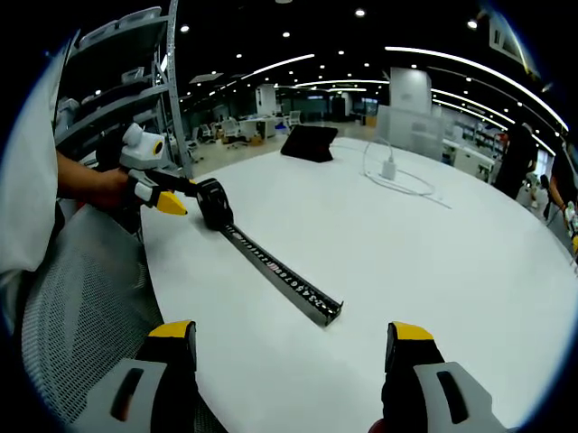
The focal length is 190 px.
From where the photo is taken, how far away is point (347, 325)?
0.577 ft

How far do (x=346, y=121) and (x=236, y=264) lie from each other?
5.905m

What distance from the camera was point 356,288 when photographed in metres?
0.214

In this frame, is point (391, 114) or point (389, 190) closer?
point (389, 190)

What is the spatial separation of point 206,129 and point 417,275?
5.928 m

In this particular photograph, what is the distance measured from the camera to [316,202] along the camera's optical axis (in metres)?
0.384

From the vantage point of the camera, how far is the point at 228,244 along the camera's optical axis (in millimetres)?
296

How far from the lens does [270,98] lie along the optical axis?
478.8cm

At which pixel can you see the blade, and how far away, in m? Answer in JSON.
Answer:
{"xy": [271, 263], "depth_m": 0.246}

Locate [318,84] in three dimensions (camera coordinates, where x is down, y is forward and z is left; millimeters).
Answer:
(-4475, 4555, -829)

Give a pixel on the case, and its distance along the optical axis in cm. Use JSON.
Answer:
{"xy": [214, 204], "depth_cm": 31.3}

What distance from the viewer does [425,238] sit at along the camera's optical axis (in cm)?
27.2

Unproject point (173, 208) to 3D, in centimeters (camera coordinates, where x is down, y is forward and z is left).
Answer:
(-2.9, 22.3, 15.9)

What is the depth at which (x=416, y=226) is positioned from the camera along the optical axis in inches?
11.82

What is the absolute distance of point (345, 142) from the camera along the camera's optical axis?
34.34 inches

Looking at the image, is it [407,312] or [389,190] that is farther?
[389,190]

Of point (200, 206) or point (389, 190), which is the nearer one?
point (200, 206)

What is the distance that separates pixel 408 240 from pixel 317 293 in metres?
0.188

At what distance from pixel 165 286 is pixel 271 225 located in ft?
0.664
